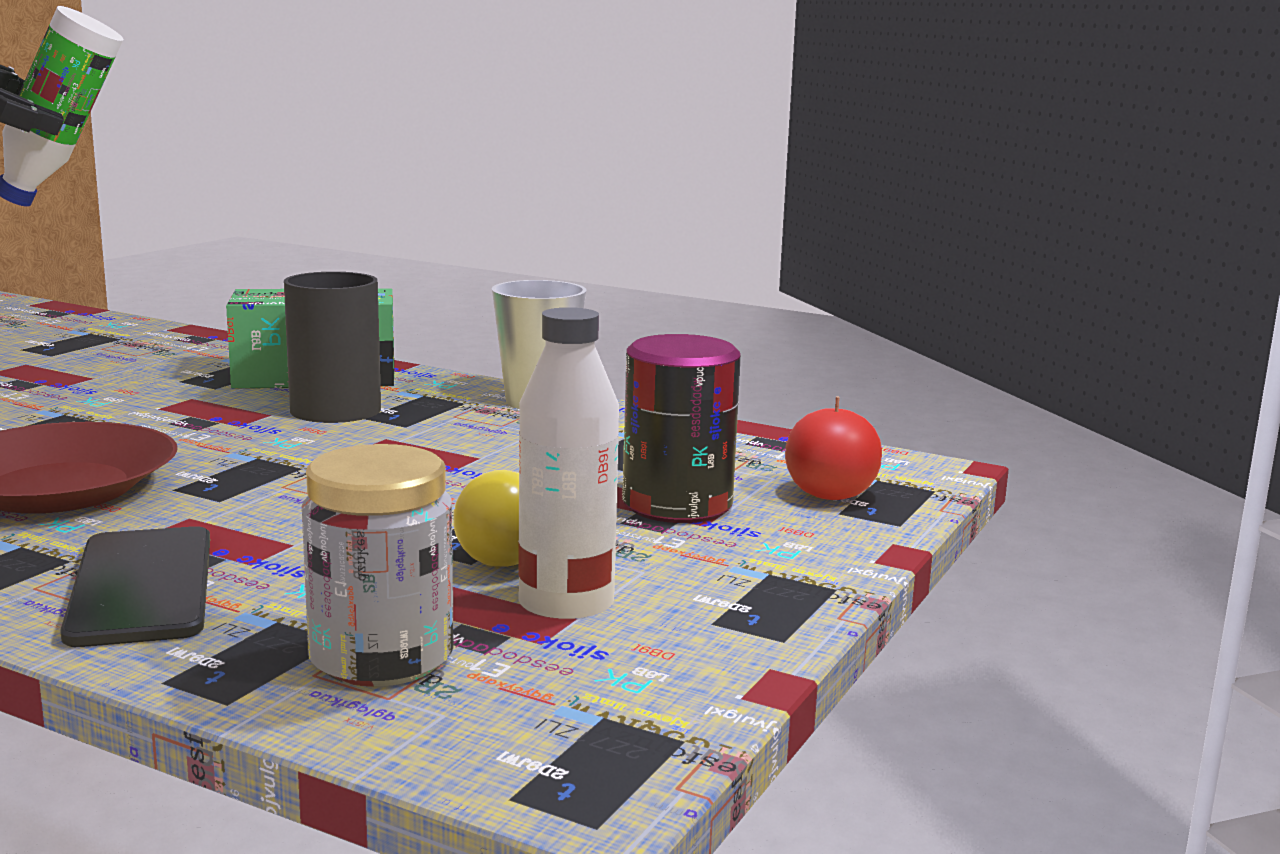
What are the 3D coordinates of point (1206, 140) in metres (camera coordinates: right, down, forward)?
(1.462, -0.739, 3.531)

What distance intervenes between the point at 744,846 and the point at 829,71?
3981 mm

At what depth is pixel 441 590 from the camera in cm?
66.4

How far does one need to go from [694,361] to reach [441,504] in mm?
246

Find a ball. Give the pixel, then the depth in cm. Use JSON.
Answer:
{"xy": [490, 518], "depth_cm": 77.7}

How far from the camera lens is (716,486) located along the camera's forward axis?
883 millimetres

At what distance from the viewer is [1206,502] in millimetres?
3468

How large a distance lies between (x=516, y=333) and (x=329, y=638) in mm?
479

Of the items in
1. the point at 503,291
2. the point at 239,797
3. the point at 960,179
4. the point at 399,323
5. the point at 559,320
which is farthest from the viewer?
the point at 399,323

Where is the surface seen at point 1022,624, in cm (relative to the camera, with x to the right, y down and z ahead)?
(76.5, 39.5, 273.6)

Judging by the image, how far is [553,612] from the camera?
742 mm

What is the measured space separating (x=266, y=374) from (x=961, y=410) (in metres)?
3.324

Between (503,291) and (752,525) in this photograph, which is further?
(503,291)

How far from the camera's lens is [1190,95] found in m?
3.572

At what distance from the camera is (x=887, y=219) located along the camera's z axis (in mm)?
5044

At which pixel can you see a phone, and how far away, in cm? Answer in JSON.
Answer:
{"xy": [139, 587], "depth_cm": 74.5}

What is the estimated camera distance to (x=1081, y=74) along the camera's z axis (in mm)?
3969

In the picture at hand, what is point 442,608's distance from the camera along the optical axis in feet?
2.190

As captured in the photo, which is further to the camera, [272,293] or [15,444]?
[272,293]
